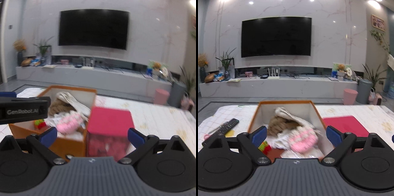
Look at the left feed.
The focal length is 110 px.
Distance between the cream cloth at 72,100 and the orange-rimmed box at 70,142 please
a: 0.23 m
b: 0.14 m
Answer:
a: 0.23 m
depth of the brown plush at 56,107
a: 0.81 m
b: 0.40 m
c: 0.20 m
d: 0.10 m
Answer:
b: 0.40 m
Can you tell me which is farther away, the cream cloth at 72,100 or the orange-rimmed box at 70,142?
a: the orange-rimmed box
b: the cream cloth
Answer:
b: the cream cloth
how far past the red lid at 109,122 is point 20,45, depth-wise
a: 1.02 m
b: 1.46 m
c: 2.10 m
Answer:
b: 1.46 m
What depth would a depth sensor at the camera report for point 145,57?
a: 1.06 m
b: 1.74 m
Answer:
b: 1.74 m
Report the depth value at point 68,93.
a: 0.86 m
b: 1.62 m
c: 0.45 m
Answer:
c: 0.45 m
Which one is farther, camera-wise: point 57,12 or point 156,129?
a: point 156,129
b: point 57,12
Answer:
b: point 57,12
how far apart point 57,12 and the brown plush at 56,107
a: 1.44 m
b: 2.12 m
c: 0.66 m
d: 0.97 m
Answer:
b: 2.12 m
